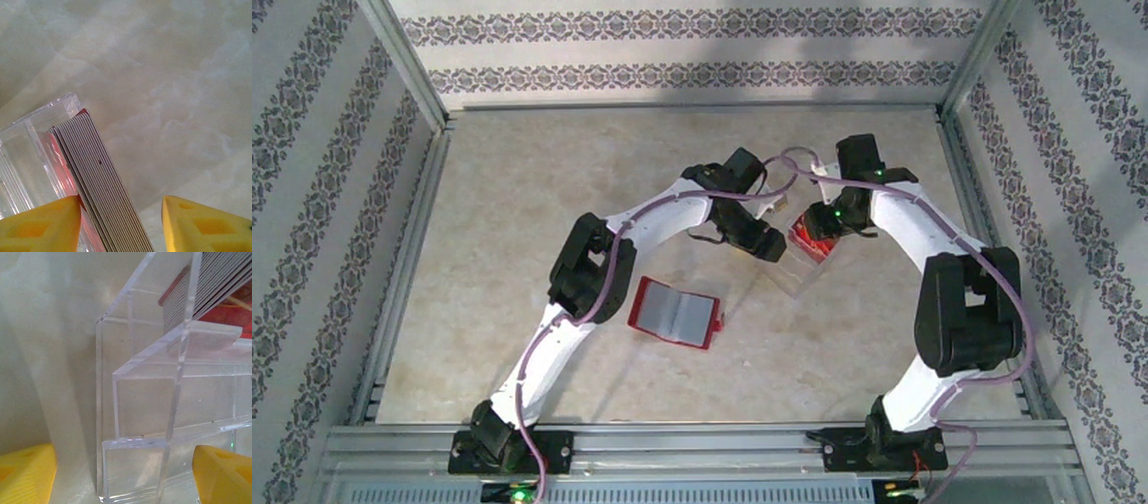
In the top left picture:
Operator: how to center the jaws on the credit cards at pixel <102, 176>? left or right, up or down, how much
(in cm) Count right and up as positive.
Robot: -0.9, 1.3
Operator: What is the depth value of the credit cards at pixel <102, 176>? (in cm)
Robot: 9.2
